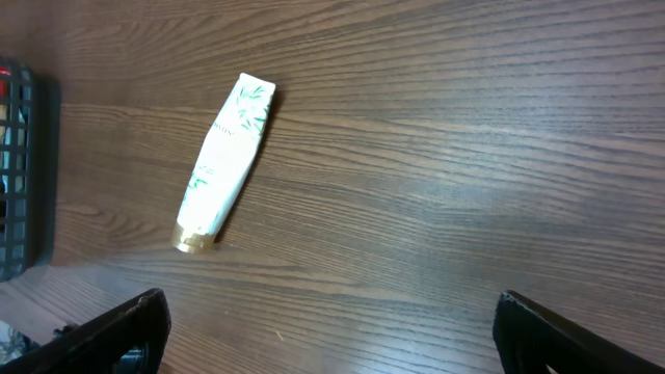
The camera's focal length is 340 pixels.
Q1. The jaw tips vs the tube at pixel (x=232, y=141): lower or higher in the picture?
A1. Lower

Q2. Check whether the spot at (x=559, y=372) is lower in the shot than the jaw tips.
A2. Yes

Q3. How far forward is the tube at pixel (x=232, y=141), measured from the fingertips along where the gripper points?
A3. 28.5 cm

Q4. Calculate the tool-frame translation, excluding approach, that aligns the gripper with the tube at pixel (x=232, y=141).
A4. Left 10.9 cm, then down 3.9 cm

